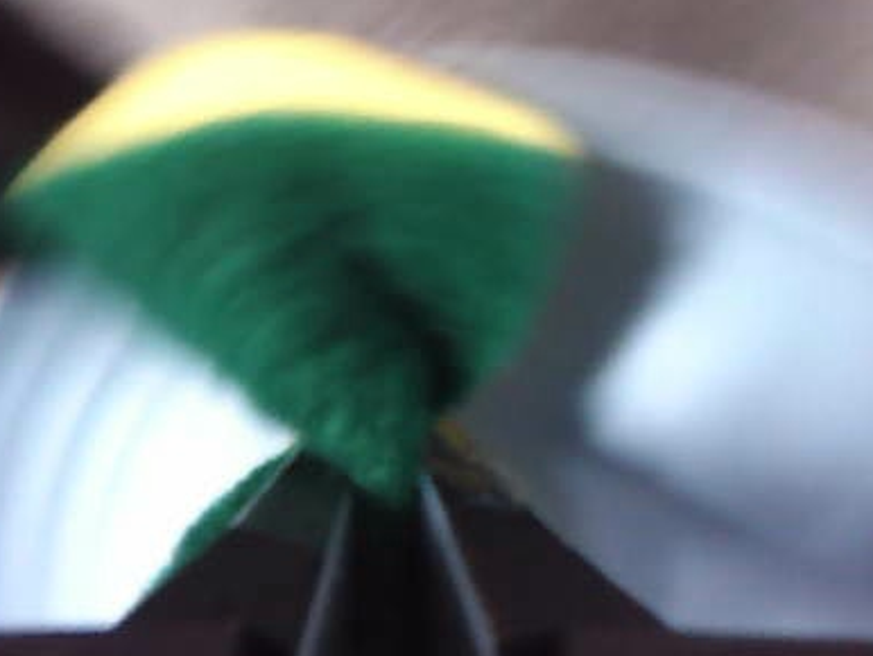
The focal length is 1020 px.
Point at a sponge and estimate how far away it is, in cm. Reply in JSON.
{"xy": [329, 211], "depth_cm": 13.2}
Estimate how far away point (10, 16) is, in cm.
16.3
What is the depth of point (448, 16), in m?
0.297
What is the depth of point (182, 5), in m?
0.334
